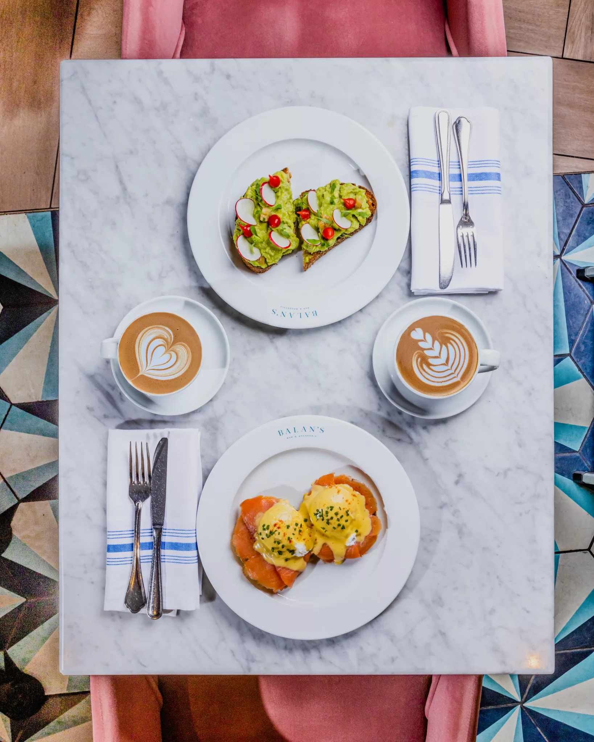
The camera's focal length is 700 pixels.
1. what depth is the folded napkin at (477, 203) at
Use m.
About 0.874 m
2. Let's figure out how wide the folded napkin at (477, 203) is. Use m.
About 0.111 m
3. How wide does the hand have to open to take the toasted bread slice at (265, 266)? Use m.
About 0.077 m
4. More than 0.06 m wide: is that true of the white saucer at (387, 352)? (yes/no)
Yes
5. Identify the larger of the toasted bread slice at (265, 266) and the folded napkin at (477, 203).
The folded napkin
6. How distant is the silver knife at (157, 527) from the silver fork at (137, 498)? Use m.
About 0.043 m
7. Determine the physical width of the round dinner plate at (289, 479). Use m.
About 0.270 m
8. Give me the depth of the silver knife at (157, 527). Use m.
About 0.857 m
